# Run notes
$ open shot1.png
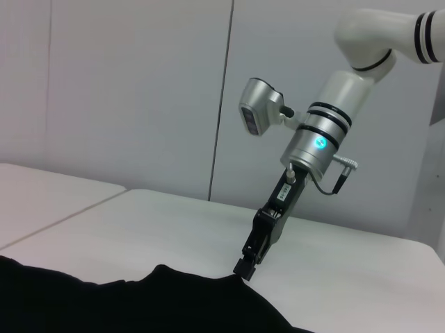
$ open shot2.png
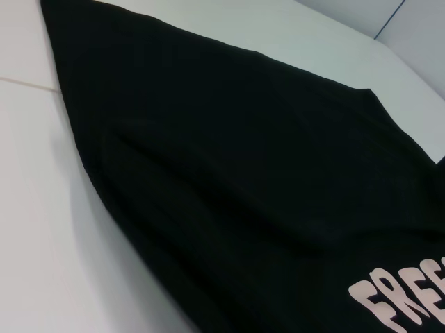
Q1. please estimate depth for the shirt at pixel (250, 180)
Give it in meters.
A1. 0.359m

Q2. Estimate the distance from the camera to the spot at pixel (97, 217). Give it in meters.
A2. 0.254m

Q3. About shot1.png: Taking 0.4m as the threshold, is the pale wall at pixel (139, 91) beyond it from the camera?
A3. yes

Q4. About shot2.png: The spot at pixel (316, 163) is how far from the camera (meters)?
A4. 0.434m

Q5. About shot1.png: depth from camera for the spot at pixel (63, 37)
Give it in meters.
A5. 0.917m

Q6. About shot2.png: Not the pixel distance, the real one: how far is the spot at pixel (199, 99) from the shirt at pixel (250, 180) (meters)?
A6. 0.112m

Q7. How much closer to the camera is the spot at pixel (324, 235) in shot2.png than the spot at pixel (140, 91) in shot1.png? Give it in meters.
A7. 0.558m

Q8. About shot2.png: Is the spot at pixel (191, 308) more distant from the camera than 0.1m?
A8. yes

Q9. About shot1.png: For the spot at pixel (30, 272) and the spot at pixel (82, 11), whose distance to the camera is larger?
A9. the spot at pixel (82, 11)

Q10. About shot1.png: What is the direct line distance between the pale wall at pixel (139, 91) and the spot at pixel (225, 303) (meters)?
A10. 0.570m

